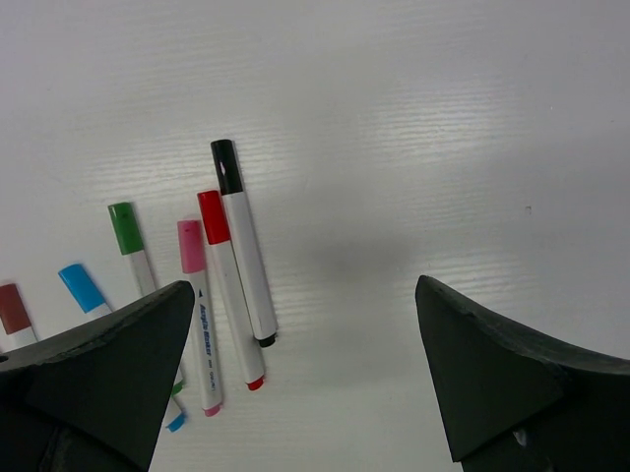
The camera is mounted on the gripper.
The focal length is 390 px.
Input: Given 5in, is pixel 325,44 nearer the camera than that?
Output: no
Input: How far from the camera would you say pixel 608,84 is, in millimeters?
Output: 208mm from the camera.
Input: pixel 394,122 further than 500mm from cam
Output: no
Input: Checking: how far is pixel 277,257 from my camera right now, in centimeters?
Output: 23cm.
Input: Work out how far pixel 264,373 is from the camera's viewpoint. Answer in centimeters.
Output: Roughly 24cm from the viewpoint.
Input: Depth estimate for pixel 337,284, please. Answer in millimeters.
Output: Approximately 233mm.
